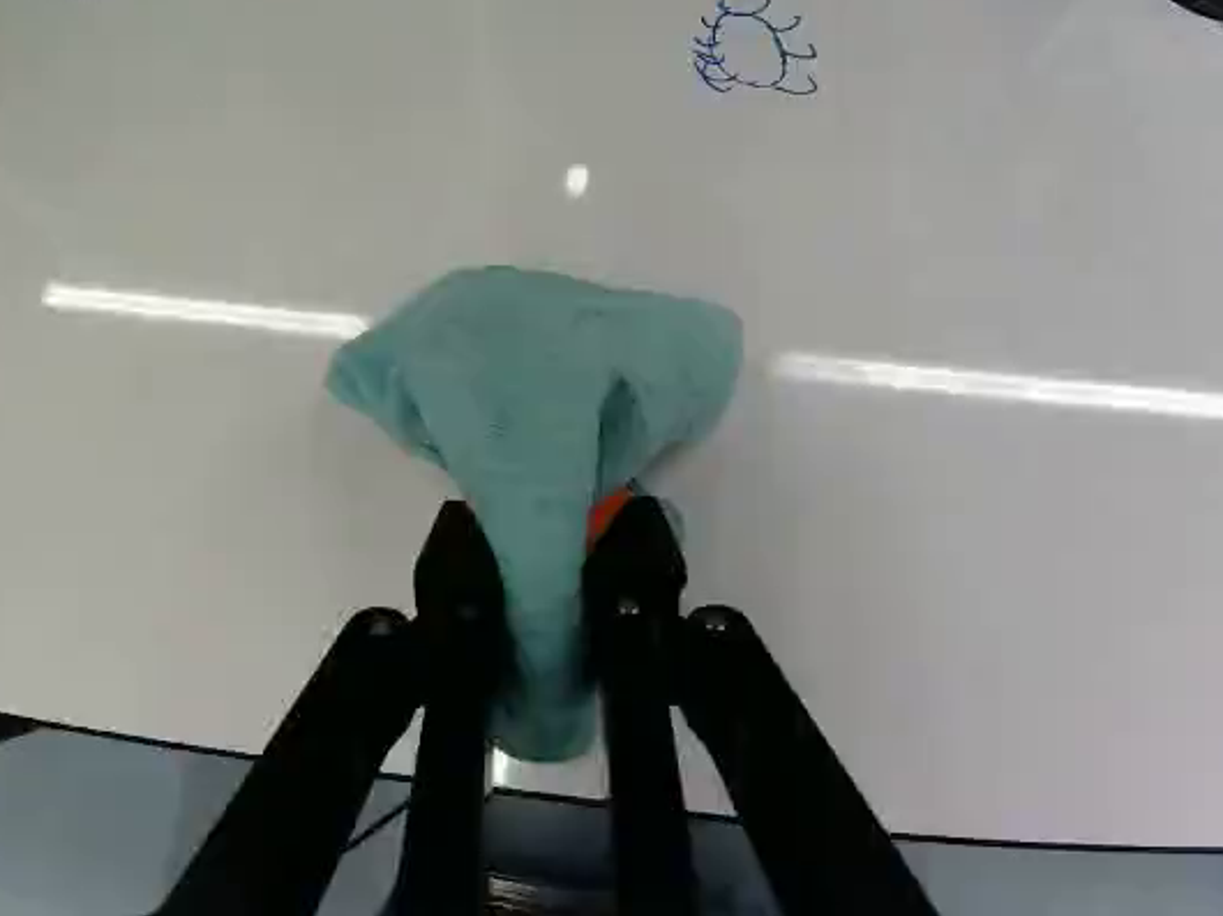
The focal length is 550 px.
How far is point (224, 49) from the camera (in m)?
0.368
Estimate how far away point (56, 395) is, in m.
0.281
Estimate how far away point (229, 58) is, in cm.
36.5
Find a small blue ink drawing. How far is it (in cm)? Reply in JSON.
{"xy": [753, 49], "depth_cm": 34.6}
